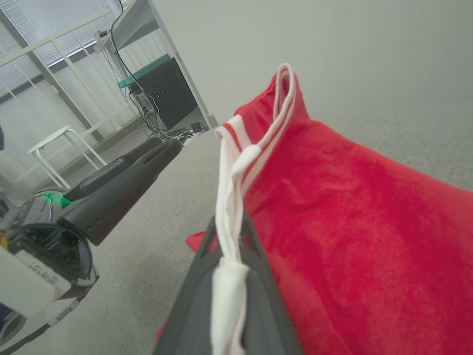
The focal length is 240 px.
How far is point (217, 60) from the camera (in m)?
0.82
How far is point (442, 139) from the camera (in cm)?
22.9
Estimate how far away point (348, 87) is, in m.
0.58
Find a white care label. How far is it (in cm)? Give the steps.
Position in the image: (36, 265)
Endpoints: (24, 251), (65, 292)
Span in the image = √((65 − 24)² + (292 − 251)²) = 58 px
Real span ≈ 2.7 cm
Distance from the camera = focal length × real span / span in the image = 240 × 2.7 / 58 = 11.2 cm
